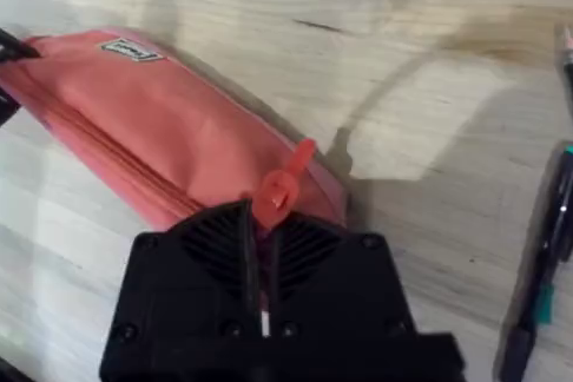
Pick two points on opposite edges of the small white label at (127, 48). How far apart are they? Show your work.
True size: about 3.3 cm
Endpoints: (109, 42), (158, 60)
Size in the image = sqrt((158 - 109)^2 + (60 - 42)^2) = 52 px
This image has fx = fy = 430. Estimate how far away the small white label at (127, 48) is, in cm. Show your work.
Depth = focal length * true size / size in the image = 430 * 3.3 / 52 = 27.3 cm
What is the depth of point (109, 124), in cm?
22.0
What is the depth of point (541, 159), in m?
0.211
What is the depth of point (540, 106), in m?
0.208
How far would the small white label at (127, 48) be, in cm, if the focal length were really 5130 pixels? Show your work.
Depth = focal length * true size / size in the image = 5130 * 3.3 / 52 = 325.6 cm
